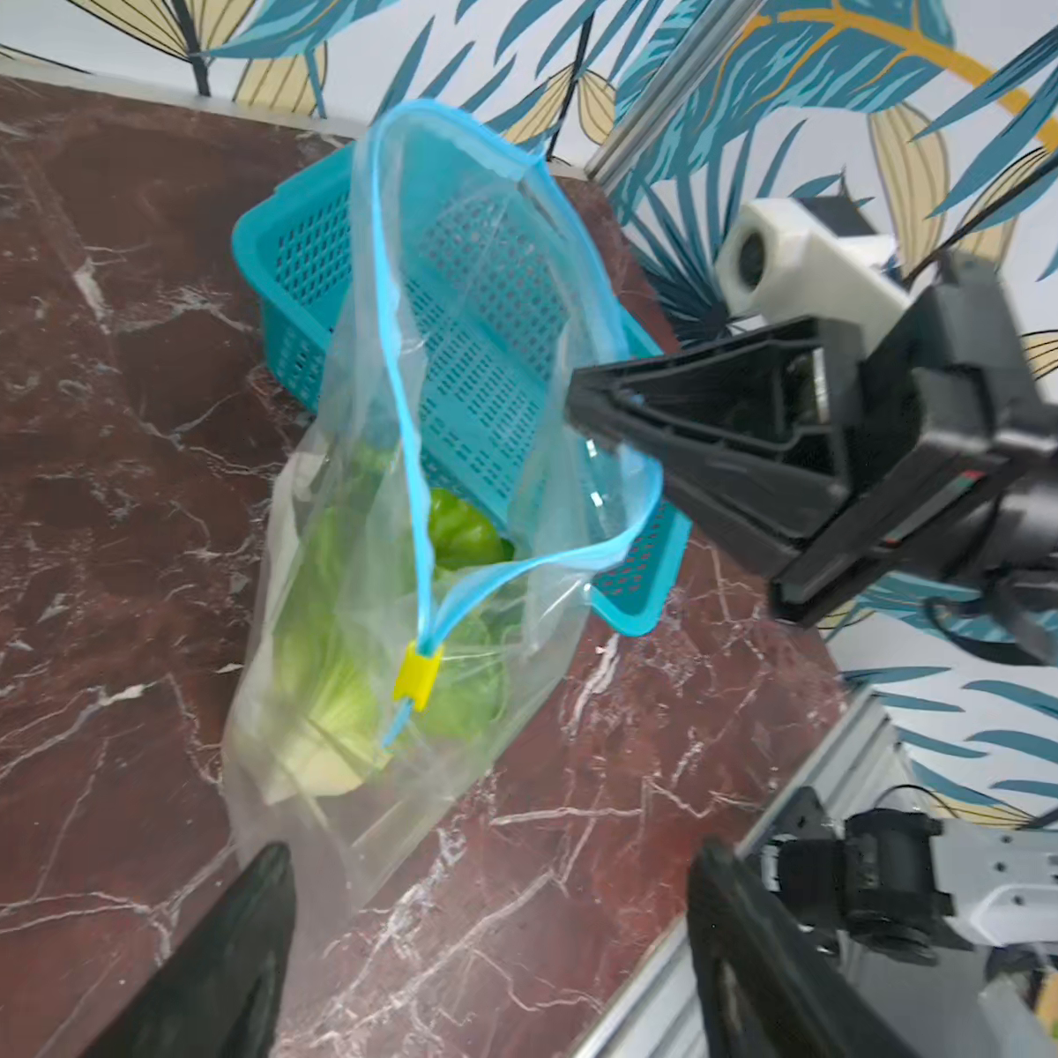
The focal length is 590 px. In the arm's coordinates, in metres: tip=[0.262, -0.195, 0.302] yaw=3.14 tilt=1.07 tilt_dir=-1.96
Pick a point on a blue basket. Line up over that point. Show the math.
Blue basket: pixel (290, 233)
Spot straight below the gripper: (180, 857)
Offset right in the picture ≈ -0.022 m, after correcting for the viewing angle (in raw pixels, the point is right of the landing spot)
Offset up in the picture ≈ 0.332 m
Picture right, in the arm's axes = (cos(yaw), sin(yaw)) = (cos(3.14), sin(3.14)) = (-1.000, 0.002)
Picture up, in the arm's axes = (-sin(yaw), cos(yaw)) = (-0.002, -1.000)
Move = offset right × picture right + offset up × picture up = -0.022 × (-1.000, 0.002) + 0.332 × (-0.002, -1.000) = (0.021, -0.332) m
New position = tip + move = (0.262, -0.195) + (0.021, -0.332) = (0.283, -0.527) m
Distance to move = √(0.021² + (-0.332)²) = 0.333 m
Lined up before moving (within 0.02 m)? 0.333 ≥ 0.02, so no
